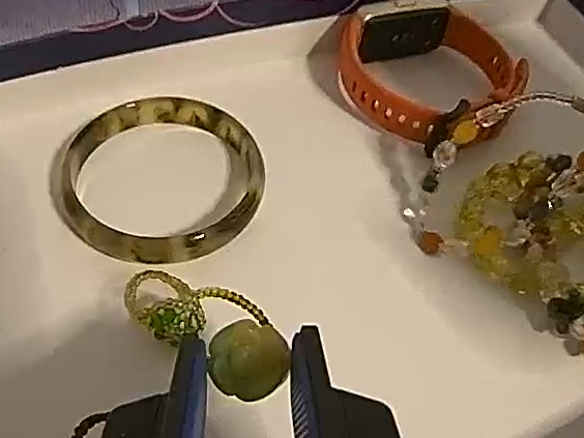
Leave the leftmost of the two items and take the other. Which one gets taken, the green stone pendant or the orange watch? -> The orange watch.
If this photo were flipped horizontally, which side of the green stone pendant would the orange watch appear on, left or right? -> Left.
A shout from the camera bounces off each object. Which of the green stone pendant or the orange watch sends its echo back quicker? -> The green stone pendant.
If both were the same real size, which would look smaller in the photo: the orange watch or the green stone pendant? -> The orange watch.
